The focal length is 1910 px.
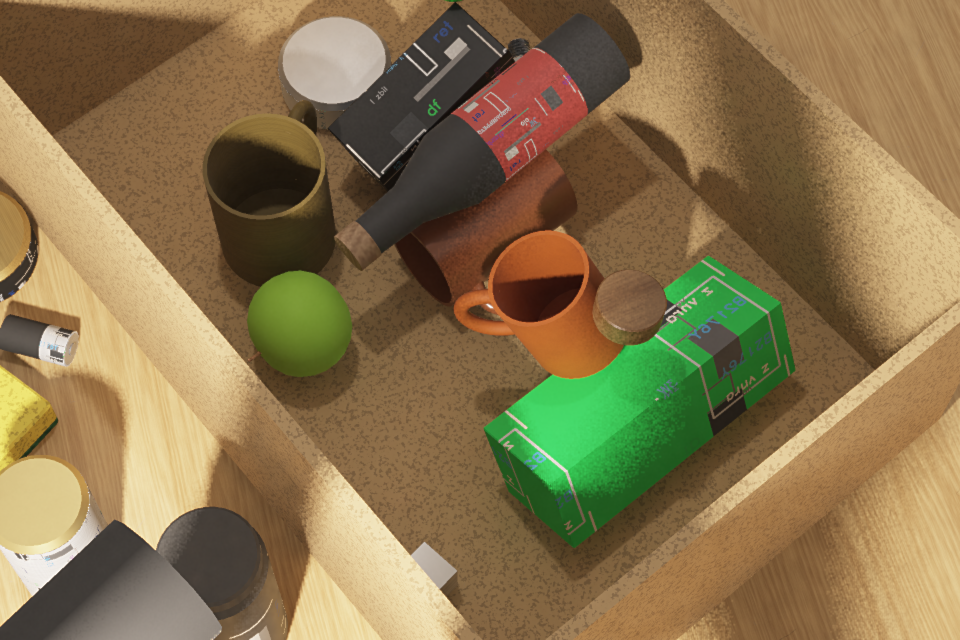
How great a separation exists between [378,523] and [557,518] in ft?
0.684

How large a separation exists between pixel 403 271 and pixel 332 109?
0.134 m

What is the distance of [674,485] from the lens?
51.79 inches

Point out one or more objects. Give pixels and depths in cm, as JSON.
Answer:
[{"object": "mug", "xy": [541, 294], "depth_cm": 129.3}, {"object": "bottle", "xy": [494, 135], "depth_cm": 128.8}]

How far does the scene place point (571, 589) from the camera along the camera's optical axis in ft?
4.209

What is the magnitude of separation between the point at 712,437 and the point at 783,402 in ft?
0.190

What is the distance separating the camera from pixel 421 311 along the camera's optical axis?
4.512 feet

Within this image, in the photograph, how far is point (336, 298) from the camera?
131.3 cm

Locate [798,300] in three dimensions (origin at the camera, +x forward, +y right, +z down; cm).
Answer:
(137.8, 23.0, -1.4)

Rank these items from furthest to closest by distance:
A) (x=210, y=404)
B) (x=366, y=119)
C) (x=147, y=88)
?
(x=147, y=88) → (x=366, y=119) → (x=210, y=404)

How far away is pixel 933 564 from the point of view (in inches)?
50.90

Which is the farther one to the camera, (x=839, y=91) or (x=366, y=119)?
(x=839, y=91)

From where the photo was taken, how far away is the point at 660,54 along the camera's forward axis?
1.327 metres

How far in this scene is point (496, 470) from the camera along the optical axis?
1321mm

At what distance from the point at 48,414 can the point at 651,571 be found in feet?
1.563

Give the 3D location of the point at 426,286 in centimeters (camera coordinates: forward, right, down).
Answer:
(138.0, -3.9, -2.4)

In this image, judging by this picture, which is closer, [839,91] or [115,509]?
[115,509]

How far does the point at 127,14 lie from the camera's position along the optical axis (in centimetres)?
139.4
